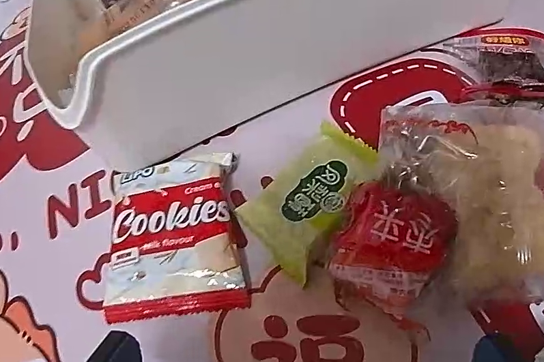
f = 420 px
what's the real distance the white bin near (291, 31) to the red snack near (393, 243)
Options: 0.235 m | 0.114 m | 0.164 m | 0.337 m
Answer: 0.114 m
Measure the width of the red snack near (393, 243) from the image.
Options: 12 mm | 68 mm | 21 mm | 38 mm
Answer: 38 mm
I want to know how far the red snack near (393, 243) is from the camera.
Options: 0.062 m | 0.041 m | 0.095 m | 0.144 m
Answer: 0.144 m
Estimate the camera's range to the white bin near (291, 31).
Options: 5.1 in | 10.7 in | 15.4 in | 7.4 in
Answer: 7.4 in
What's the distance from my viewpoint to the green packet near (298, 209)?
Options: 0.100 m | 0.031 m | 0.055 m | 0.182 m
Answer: 0.182 m
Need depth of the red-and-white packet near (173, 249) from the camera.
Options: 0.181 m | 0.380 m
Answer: 0.181 m
